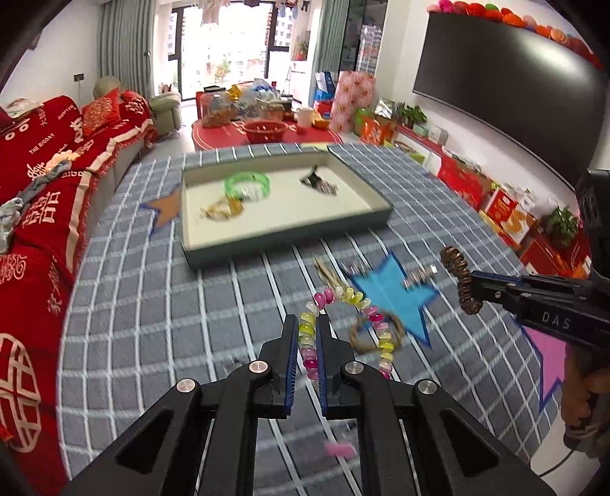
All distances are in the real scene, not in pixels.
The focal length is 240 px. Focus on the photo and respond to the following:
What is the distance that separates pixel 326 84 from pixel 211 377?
10.988ft

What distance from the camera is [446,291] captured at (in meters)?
0.269

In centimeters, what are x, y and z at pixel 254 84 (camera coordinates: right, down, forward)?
(-34.2, -112.1, 116.2)

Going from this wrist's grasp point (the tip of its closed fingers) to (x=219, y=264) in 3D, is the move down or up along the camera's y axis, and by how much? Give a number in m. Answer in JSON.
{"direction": "up", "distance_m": 0.031}

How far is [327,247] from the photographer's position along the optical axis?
29.7cm

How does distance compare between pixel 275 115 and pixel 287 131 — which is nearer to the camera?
pixel 287 131

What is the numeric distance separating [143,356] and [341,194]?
370 mm

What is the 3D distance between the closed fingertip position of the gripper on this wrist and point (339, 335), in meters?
0.099

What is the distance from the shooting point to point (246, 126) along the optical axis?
798mm

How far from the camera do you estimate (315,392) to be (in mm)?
178

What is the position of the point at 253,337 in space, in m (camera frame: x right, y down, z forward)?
(-0.050, 0.071, 0.206)

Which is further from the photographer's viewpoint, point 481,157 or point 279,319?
point 481,157

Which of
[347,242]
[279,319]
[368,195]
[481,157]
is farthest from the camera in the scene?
[481,157]

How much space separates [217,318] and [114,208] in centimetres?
31.8

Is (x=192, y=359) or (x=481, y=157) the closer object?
(x=192, y=359)

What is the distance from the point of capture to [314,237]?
29.6cm

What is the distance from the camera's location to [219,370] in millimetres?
180

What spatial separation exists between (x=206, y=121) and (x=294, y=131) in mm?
473

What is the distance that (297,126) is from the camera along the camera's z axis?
1.046 metres

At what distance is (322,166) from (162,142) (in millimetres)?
2414

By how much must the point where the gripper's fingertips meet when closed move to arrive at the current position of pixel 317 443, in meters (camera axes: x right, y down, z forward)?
(0.008, 0.110, 0.016)

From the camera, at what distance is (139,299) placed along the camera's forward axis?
0.212 meters

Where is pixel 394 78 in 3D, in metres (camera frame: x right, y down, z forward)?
(1.021, -2.165, 2.027)

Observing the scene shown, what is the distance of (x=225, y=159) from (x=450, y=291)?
48.7 centimetres

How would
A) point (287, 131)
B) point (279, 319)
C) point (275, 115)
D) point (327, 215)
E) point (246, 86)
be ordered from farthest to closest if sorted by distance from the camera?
point (246, 86) → point (275, 115) → point (287, 131) → point (327, 215) → point (279, 319)

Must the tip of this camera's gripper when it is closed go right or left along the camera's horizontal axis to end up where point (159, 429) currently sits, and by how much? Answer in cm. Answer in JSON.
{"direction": "left", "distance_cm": 4.2}

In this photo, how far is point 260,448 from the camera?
0.455ft
